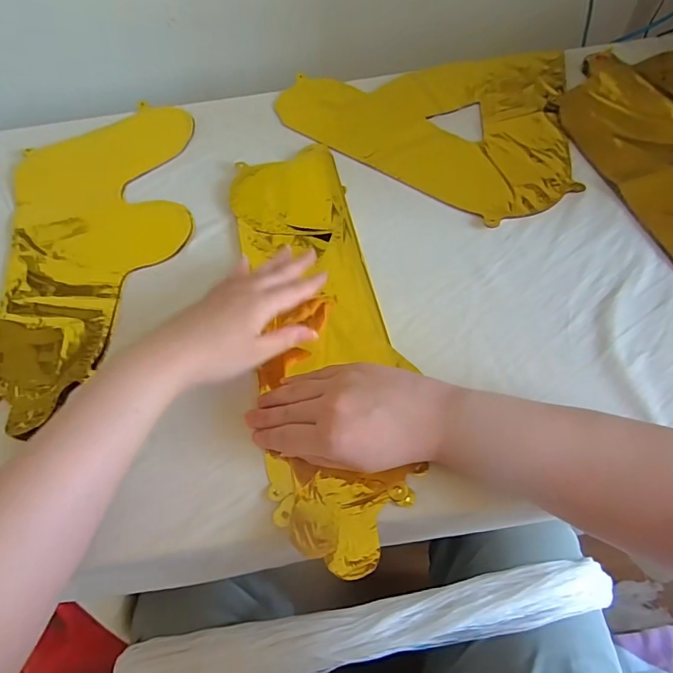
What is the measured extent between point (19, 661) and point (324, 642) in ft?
0.849

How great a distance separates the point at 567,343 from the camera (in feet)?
1.305

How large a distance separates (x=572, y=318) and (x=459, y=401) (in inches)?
6.57

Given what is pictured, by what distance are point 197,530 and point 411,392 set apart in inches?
7.70

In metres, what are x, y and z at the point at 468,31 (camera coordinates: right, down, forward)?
(0.226, -0.523, 0.776)

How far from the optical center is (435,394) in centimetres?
32.6

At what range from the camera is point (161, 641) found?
453 millimetres

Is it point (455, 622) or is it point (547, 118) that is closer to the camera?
point (455, 622)

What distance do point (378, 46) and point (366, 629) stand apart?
918 millimetres

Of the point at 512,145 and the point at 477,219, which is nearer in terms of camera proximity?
the point at 477,219

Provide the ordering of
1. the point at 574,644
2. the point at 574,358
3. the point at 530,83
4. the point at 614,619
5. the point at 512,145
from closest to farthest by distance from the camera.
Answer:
the point at 574,358 < the point at 574,644 < the point at 512,145 < the point at 530,83 < the point at 614,619

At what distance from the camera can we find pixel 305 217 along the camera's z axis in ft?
1.601

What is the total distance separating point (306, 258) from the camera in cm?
41.6

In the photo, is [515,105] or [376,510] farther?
[515,105]

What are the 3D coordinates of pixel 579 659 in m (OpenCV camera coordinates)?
(0.229, 0.304, 0.425)

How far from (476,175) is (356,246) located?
165 millimetres

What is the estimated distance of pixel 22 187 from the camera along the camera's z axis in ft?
1.742

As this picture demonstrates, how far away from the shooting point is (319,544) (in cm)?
32.1

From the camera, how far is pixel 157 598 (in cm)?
48.6

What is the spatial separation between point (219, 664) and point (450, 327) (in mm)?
386

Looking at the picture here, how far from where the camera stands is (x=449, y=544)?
54.3 cm

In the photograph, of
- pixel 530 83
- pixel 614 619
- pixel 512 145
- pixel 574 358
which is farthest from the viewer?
pixel 614 619

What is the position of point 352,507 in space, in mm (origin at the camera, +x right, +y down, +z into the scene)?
(12, 129, 339)
